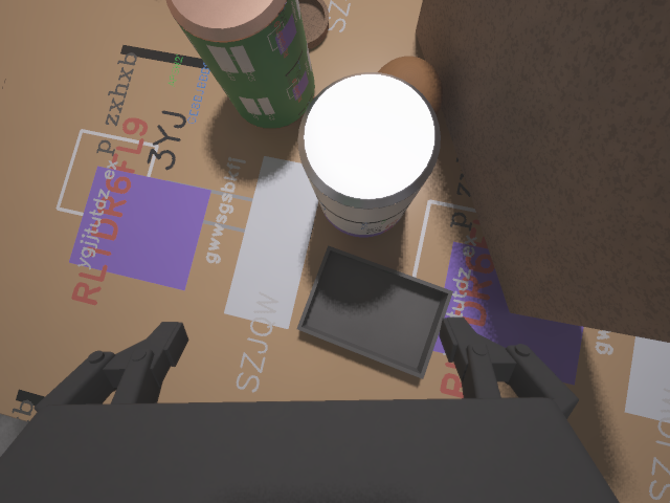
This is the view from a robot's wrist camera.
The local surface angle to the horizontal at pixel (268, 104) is 90 degrees.
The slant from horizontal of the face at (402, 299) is 0 degrees.
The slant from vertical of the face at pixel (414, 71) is 81 degrees.
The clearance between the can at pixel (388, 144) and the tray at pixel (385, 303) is 0.015 metres.
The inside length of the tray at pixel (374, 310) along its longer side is 0.095 metres.
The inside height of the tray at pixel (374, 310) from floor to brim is 0.015 metres.
